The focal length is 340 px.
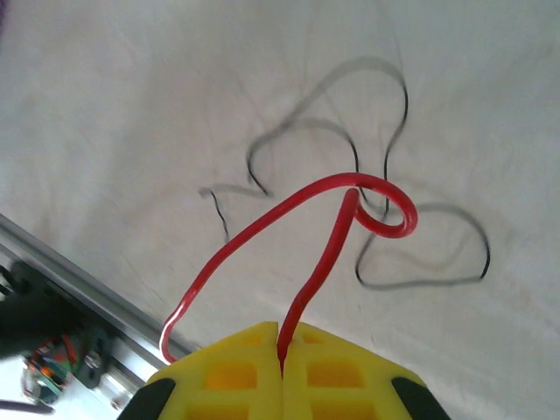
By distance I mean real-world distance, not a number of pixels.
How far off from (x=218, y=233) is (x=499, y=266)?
0.203m

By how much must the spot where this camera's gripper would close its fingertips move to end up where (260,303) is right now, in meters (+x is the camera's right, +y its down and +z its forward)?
(-0.014, 0.037, 0.178)

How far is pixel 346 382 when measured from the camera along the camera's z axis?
0.072 metres

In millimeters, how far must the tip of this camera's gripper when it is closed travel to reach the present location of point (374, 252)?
155

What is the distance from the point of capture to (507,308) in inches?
7.76

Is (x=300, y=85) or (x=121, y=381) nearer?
(x=300, y=85)

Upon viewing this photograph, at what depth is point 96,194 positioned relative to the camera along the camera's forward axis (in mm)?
368

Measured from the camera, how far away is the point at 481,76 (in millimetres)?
207

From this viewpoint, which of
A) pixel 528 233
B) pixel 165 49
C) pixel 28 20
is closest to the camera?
pixel 528 233

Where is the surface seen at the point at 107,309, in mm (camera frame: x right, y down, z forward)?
(-175, 102, 354)

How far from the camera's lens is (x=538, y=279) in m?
0.191

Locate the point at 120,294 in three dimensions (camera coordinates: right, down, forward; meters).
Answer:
(-0.157, 0.084, 0.344)

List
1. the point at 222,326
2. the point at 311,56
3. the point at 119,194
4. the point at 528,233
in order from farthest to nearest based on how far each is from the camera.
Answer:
the point at 119,194 > the point at 222,326 > the point at 311,56 > the point at 528,233

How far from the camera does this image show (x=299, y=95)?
26.2 cm

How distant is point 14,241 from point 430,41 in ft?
1.677

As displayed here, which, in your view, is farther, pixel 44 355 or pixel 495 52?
pixel 44 355

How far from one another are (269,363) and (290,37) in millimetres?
260

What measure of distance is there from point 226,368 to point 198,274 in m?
0.235

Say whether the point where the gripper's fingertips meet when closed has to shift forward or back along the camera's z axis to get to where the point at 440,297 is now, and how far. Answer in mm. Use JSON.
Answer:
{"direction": "forward", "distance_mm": 121}

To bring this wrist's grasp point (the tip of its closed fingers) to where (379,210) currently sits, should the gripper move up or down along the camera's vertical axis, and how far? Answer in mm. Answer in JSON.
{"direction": "up", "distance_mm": 36}

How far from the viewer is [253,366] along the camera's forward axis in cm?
7.0

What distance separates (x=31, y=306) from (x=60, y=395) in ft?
0.354

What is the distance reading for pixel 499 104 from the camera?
0.203m

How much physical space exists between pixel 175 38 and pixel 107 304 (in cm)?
27.4

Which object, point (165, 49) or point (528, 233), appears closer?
point (528, 233)

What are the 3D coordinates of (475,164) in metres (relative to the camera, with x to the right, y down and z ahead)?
(0.121, -0.029, 0.207)

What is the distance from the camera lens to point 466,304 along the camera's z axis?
0.677ft
